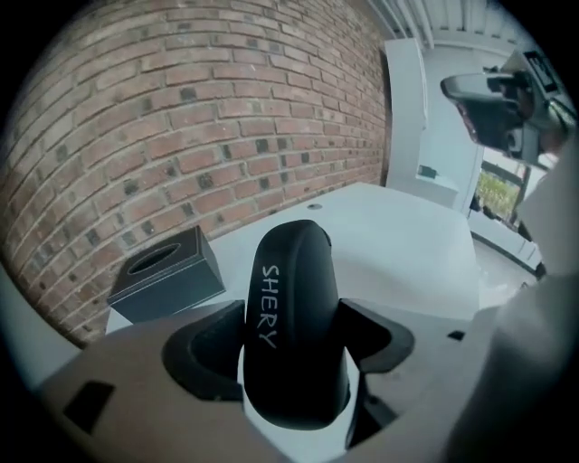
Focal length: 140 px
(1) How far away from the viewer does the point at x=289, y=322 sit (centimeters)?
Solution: 7.7 cm.
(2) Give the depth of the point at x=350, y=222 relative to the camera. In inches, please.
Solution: 15.5 in.
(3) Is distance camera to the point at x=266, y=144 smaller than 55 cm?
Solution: Yep.
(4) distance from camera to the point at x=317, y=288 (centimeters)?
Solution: 9.3 cm.
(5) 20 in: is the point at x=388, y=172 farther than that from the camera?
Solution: Yep.
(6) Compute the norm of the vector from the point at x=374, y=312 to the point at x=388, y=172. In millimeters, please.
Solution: 1276 mm.
